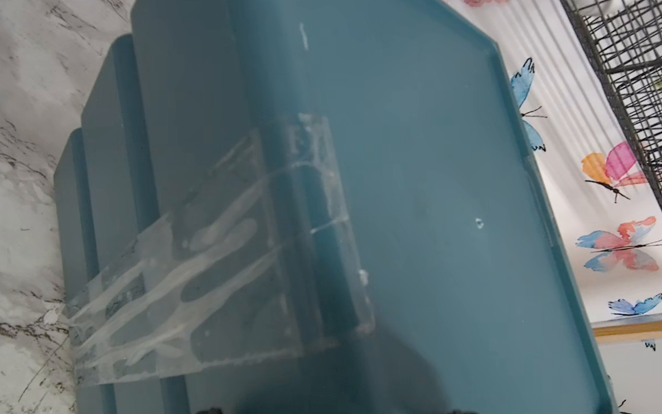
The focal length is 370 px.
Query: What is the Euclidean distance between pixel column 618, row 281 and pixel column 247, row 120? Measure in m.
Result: approximately 0.852 m
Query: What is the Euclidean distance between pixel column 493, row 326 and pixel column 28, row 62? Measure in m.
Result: approximately 0.317 m
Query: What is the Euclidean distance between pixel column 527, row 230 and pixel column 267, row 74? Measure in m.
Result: approximately 0.143 m
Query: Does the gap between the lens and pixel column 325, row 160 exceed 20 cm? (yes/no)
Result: no
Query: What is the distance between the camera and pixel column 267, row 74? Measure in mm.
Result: approximately 85 mm
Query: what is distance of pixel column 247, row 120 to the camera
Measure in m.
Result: approximately 0.085 m
